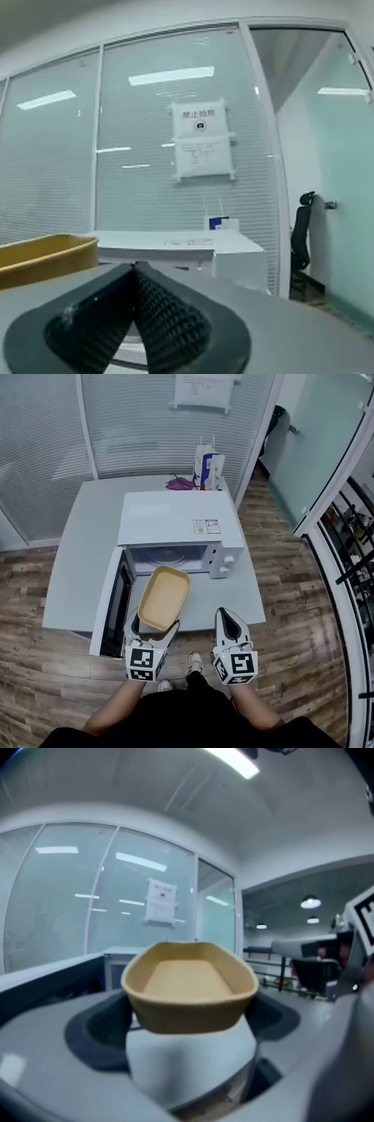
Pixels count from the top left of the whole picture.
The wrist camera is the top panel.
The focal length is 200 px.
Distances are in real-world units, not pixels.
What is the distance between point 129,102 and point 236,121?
695mm

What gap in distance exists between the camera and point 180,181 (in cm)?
116.7

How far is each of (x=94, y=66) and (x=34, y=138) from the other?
75.8 centimetres

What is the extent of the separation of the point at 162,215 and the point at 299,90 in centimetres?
125.7

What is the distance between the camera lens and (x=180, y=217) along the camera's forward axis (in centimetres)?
114.9

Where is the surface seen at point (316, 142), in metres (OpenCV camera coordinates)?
(0.886, -0.273, 1.303)

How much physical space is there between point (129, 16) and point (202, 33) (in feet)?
2.212

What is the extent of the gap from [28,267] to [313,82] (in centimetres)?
179.2

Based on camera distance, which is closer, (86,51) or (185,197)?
(185,197)

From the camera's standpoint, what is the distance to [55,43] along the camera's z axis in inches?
52.90

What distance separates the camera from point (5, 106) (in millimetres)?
1309

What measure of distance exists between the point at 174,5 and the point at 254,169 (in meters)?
1.436

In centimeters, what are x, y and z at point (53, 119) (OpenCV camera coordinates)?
(-100.0, -50.4, 125.7)

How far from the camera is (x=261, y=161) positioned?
1.157m

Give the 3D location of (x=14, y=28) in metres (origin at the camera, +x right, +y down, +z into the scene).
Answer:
(-1.954, -1.891, 1.399)

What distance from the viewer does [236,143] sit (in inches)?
46.10

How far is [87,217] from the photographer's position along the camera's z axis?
46.22 inches

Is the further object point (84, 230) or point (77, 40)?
point (77, 40)

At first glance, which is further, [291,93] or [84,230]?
[291,93]

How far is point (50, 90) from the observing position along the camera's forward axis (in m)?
1.289

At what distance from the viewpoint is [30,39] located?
53.98 inches
